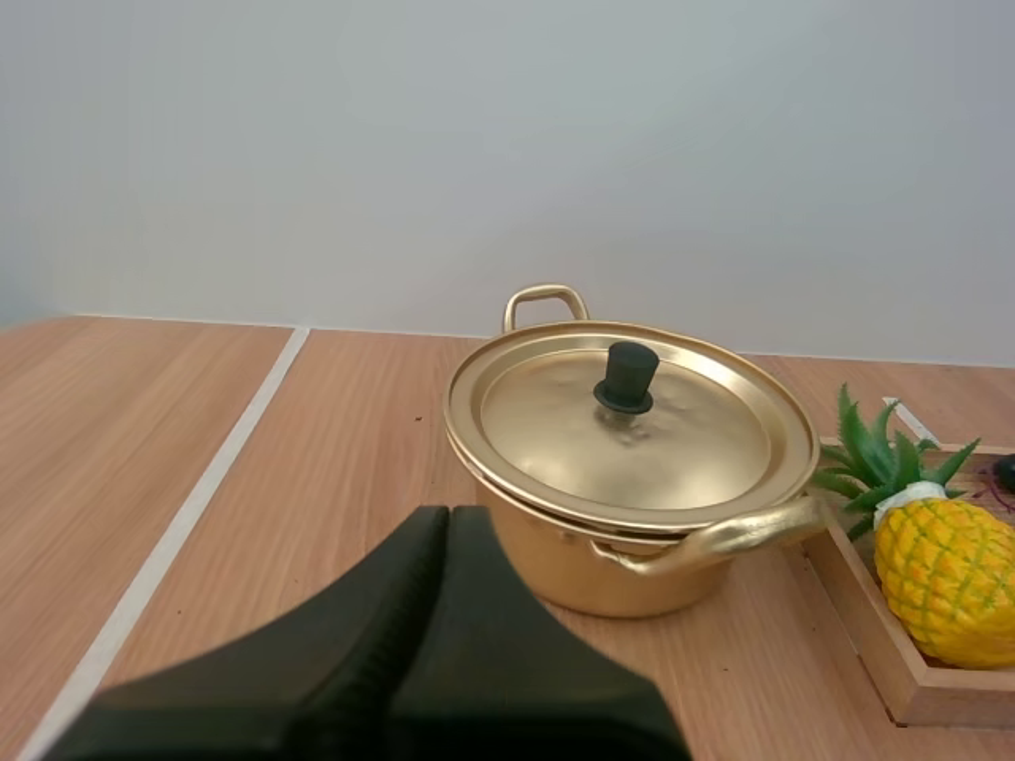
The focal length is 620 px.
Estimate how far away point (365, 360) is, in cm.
45.4
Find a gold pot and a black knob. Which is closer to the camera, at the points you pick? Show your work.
Gold pot: at (636, 546), depth ≈ 22.0 cm
Black knob: at (627, 378), depth ≈ 27.2 cm
Compare the depths: 22.0 < 27.2
Closer: gold pot
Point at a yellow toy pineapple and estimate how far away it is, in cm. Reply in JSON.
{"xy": [942, 562], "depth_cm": 23.6}
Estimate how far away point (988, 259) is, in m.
0.465
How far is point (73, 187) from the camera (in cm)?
43.2
